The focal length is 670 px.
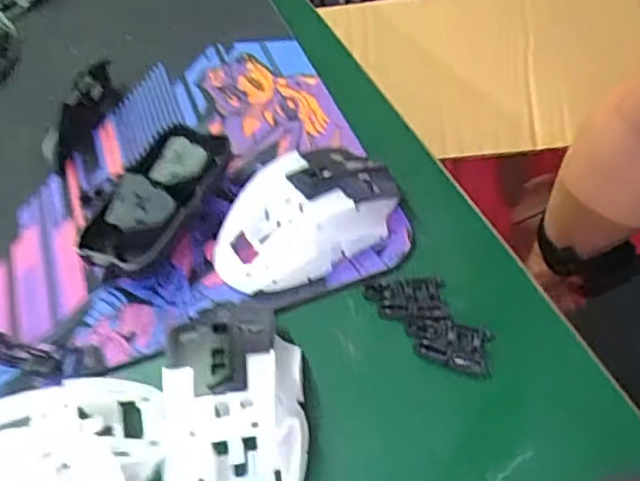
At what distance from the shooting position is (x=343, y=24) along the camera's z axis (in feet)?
2.085

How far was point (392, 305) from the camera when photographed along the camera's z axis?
0.364 metres

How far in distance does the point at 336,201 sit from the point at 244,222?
0.056m

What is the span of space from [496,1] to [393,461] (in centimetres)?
46.4

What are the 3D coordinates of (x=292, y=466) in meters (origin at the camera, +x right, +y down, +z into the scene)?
(-0.012, 0.100, 0.301)

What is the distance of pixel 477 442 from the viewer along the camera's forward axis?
0.320 m

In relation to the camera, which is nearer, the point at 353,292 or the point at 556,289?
the point at 353,292

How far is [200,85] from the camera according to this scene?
19.45 inches

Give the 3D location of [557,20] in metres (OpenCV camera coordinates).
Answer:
(0.216, -0.199, 0.607)

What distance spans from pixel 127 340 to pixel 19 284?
0.081 meters

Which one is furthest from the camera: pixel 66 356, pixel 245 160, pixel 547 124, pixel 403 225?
pixel 547 124

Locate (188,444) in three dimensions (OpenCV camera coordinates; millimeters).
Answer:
(-59, 91, 300)

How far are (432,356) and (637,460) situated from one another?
0.330ft

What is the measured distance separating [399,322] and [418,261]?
0.044 metres

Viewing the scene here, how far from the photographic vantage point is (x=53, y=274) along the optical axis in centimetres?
39.1

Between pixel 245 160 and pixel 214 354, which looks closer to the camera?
pixel 214 354

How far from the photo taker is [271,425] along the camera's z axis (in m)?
0.306

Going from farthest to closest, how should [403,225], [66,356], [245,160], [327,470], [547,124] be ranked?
[547,124] > [245,160] > [403,225] > [66,356] > [327,470]

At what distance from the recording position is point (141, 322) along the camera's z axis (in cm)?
36.9

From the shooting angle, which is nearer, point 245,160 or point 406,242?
point 406,242

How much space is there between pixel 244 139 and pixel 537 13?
12.69 inches

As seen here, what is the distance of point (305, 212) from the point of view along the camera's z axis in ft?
1.207

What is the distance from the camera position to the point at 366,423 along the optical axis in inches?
12.84
